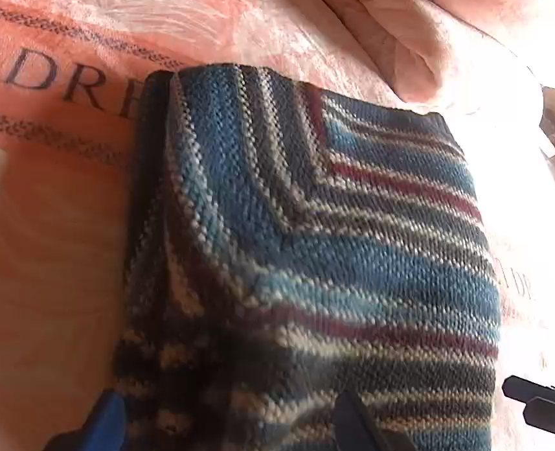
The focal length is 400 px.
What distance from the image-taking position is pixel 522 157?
83.5 cm

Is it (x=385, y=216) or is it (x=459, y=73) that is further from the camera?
(x=459, y=73)

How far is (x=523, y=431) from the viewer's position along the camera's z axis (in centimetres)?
33.9

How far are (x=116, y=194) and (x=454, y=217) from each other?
0.21 m

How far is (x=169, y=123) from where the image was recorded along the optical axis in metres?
0.20

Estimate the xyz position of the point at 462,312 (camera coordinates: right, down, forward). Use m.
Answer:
(0.112, 0.047, 0.216)

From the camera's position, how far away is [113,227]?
0.667 ft

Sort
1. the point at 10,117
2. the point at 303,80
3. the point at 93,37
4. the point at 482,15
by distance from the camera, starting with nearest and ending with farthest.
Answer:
the point at 10,117 < the point at 93,37 < the point at 303,80 < the point at 482,15

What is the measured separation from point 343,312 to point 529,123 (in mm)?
824

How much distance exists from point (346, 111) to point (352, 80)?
0.671 ft

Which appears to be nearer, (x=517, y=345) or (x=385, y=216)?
(x=385, y=216)

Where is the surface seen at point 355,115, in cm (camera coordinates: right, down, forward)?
(5.5, -7.7, 26.8)

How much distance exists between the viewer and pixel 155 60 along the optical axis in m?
0.28

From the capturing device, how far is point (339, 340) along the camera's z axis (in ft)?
0.56

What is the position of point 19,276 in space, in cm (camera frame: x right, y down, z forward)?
(-12.3, 2.0, 16.2)

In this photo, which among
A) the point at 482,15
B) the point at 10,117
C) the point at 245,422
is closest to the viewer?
the point at 245,422

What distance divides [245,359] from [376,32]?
1.657ft

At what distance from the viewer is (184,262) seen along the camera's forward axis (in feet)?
0.54

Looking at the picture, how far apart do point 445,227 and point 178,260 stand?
0.539 feet

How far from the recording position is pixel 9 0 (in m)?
0.23

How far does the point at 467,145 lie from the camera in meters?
0.58

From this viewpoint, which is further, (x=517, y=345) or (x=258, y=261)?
(x=517, y=345)

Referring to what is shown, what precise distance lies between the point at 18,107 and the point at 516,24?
0.56m
